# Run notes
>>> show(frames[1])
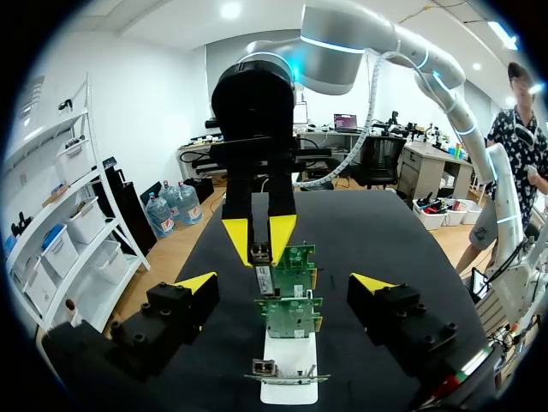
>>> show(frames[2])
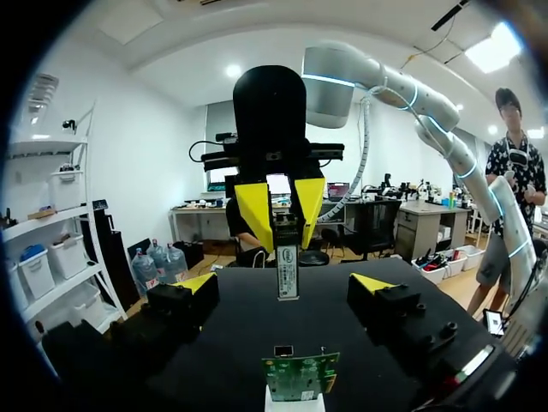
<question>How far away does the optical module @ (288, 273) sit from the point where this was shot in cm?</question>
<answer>Seen from the camera, the optical module @ (288, 273) lies at a depth of 10.4cm.</answer>
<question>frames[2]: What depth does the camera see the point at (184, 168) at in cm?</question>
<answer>From where the picture was taken, the point at (184, 168) is about 270.7cm away.</answer>
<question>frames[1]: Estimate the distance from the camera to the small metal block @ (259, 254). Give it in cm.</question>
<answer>The camera's distance to the small metal block @ (259, 254) comes out to 14.4cm.</answer>
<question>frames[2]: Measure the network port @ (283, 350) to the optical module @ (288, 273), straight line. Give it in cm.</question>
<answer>distance from the network port @ (283, 350) to the optical module @ (288, 273) is roughly 8.2cm</answer>
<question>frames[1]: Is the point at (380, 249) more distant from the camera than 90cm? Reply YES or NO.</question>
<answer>NO.</answer>
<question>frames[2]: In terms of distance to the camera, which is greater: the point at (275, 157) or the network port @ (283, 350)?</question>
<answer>Ranking the point at (275, 157) and the network port @ (283, 350) by depth, the farther comes out as the point at (275, 157).</answer>
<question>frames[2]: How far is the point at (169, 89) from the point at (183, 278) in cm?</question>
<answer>The real-world distance between the point at (169, 89) and the point at (183, 278) is approximately 258.3cm.</answer>
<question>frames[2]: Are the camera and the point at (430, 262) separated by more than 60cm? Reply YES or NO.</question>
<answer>YES.</answer>
